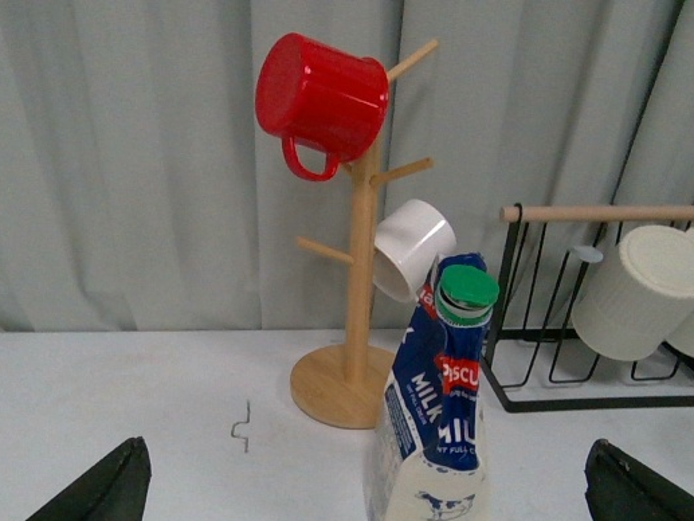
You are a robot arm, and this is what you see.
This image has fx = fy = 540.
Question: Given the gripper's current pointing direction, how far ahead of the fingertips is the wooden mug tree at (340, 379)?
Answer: 0.345 metres

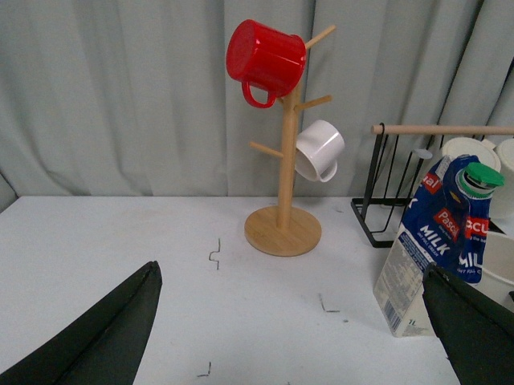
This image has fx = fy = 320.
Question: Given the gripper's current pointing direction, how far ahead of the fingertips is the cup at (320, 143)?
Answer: 0.352 metres

